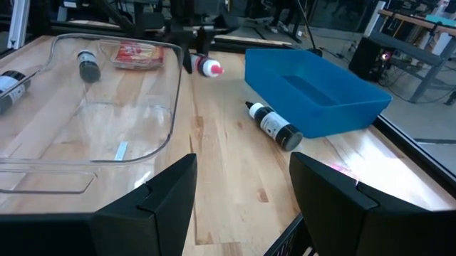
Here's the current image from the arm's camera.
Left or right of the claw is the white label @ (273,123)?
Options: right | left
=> right
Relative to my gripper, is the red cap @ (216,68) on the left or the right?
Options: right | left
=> left
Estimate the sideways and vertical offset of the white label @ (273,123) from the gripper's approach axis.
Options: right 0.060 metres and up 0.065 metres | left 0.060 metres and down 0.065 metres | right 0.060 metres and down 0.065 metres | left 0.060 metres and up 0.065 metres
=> right 0.060 metres and down 0.065 metres
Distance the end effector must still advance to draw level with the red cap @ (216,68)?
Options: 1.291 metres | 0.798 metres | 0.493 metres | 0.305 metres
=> 0.305 metres
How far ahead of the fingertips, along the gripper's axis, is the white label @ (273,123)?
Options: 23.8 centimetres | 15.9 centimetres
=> 23.8 centimetres
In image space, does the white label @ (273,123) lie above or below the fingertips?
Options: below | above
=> above
